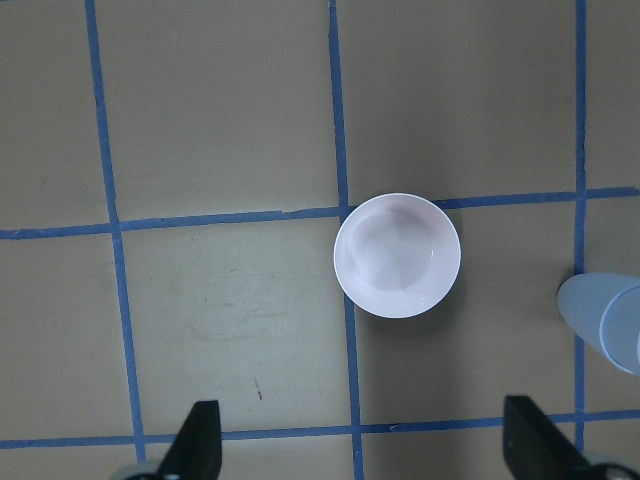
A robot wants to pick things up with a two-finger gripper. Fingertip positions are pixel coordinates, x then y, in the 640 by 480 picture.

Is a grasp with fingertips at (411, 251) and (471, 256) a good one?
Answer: Yes

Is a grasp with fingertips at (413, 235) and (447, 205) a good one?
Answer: Yes

